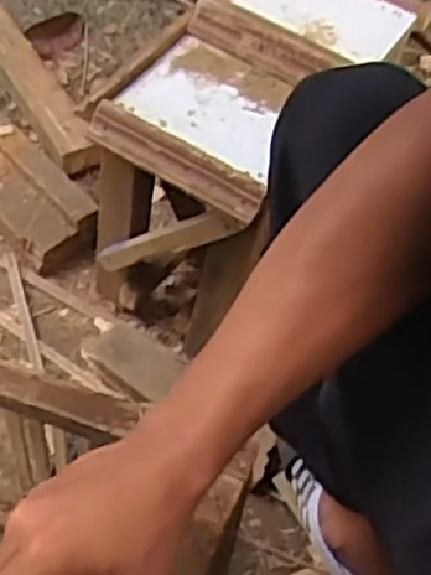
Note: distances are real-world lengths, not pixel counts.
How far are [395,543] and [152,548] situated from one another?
0.514 ft

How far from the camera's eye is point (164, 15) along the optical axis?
1.382 m

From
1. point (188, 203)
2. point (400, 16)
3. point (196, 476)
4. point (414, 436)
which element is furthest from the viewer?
point (400, 16)

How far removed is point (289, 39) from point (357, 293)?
1.547 feet

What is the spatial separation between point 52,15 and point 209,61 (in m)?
0.576

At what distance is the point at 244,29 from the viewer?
2.792 feet

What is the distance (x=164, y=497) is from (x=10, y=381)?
0.770 ft

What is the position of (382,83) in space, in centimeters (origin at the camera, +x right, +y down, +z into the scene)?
(11.0, -13.5, 56.6)

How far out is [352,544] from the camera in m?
0.763

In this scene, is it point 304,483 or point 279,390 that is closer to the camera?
point 279,390

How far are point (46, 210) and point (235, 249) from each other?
0.321 m

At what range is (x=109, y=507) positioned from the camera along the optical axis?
41.4 cm

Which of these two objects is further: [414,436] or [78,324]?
[78,324]

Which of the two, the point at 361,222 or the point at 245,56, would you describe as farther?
the point at 245,56

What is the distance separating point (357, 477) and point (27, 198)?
0.656 metres

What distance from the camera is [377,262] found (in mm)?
438

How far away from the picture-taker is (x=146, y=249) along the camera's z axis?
0.861 meters

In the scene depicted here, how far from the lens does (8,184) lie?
1041mm

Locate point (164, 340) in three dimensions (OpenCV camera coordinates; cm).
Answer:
(-6.2, 6.3, 100.1)

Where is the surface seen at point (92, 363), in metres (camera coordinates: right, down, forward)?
(-0.139, 0.086, 0.936)

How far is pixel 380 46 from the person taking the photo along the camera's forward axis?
0.933 metres

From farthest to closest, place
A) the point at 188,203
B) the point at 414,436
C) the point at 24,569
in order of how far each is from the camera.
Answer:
the point at 188,203 > the point at 414,436 > the point at 24,569

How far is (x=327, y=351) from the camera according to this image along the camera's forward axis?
0.448 meters
